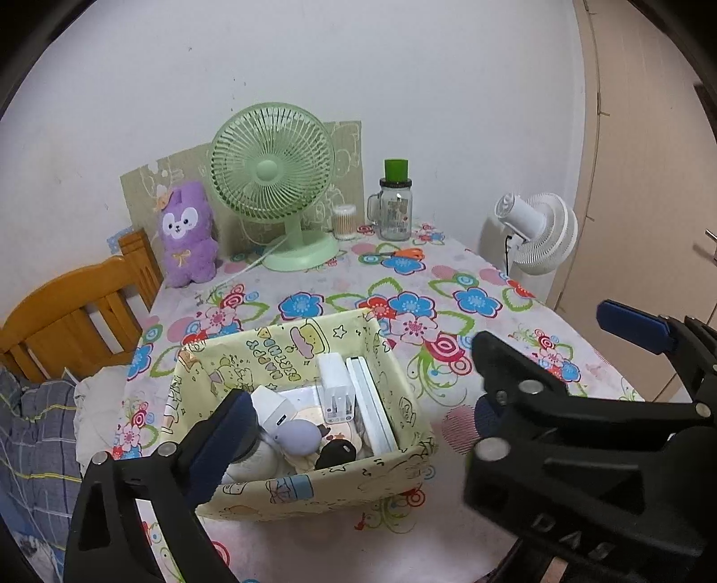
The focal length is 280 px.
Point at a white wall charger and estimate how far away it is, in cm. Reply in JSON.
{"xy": [336, 385], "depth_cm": 23.6}
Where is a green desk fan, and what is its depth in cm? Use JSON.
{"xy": [273, 179], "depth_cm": 37.9}
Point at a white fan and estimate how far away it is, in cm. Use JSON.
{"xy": [537, 233], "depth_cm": 70.7}
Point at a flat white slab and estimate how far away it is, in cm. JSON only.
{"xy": [371, 403], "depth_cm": 23.5}
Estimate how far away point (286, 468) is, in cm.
22.3
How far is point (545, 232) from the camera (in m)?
0.69
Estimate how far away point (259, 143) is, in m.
0.34
